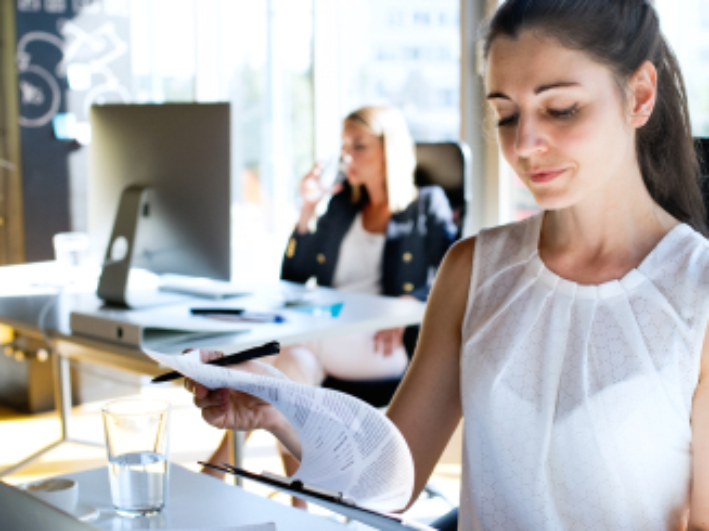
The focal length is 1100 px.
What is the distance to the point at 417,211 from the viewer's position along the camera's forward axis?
331cm

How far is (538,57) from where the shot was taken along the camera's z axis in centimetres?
132

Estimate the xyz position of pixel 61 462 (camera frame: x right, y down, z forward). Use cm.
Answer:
(-103, 70, 402)

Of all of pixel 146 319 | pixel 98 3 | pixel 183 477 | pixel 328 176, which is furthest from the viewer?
pixel 98 3

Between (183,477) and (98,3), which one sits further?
(98,3)

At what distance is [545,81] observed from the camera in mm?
1316

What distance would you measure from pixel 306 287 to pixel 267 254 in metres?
2.82

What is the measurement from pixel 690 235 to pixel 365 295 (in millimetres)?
1772

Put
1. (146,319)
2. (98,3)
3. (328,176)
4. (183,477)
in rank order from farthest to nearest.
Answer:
(98,3)
(328,176)
(146,319)
(183,477)

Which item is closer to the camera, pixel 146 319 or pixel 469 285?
pixel 469 285

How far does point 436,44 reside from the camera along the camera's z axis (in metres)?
5.22

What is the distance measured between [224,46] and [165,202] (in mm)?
3304

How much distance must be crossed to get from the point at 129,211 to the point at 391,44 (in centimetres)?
293

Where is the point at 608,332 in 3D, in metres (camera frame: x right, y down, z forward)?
(0.31, 0.08, 1.31)

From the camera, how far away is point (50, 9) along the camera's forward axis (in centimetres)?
486

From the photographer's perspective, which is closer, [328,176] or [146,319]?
[146,319]

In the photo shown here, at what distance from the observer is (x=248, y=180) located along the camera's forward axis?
5914 mm

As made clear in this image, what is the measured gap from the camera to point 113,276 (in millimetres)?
2790

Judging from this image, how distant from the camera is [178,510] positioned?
1322 millimetres

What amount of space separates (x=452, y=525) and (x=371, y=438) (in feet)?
1.91

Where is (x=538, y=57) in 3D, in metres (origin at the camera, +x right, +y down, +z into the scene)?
(0.22, -0.25, 1.32)

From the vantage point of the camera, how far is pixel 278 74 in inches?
227

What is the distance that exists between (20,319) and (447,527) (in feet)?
5.24
